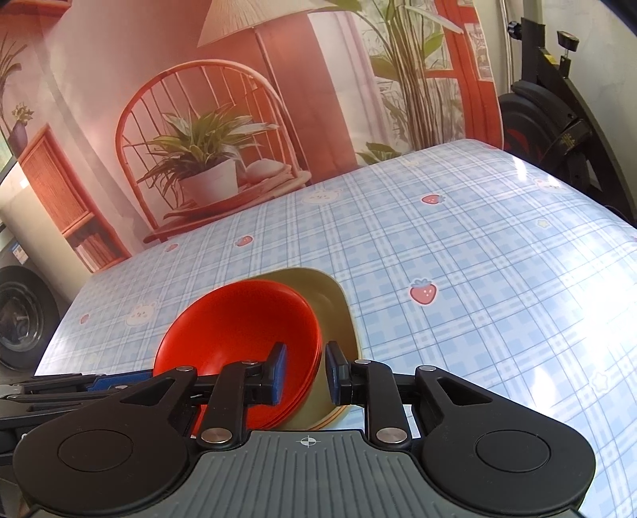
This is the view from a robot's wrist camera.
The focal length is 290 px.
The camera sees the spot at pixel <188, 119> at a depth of 0.554 metres.
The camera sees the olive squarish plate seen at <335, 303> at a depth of 0.234 metres.
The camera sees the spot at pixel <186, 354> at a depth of 0.183 metres.
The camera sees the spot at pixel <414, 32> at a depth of 0.445 metres.
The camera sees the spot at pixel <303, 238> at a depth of 0.396 metres.
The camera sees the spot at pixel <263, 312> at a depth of 0.188 metres.
